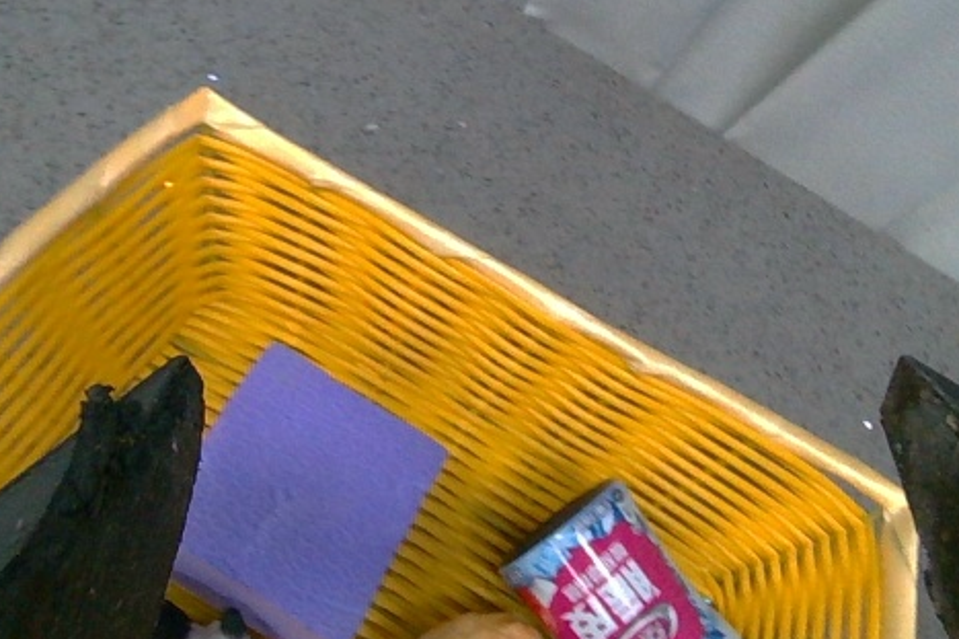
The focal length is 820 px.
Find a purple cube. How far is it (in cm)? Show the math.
Position in the image: (313, 481)
Edges: (237, 606), (365, 398)
Apparent size = sqrt((365 - 237)^2 + (606 - 398)^2) = 244 px
Real size ≈ 6.1 cm
Distance from the camera = focal length * real size / apparent size = 820 * 6.1 / 244 = 20.5 cm
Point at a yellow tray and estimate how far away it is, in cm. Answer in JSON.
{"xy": [212, 241], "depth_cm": 28.6}
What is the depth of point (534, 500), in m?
0.291
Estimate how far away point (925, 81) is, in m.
0.361
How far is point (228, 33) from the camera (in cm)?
36.5
